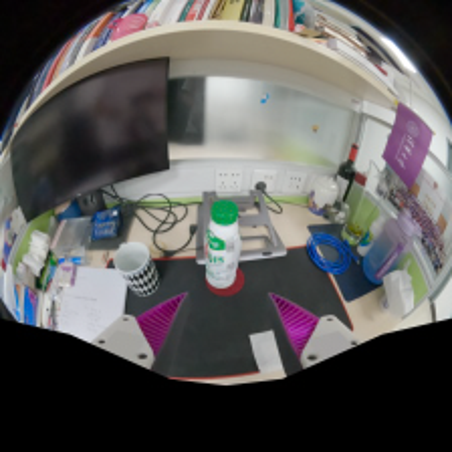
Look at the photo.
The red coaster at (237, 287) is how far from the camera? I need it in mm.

About 355 mm.

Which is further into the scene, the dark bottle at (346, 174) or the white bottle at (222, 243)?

The dark bottle.

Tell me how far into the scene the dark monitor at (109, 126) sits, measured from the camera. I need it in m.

About 0.288 m.

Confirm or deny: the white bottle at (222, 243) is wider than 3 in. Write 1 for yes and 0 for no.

0

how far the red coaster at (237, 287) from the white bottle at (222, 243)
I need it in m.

About 0.143 m.

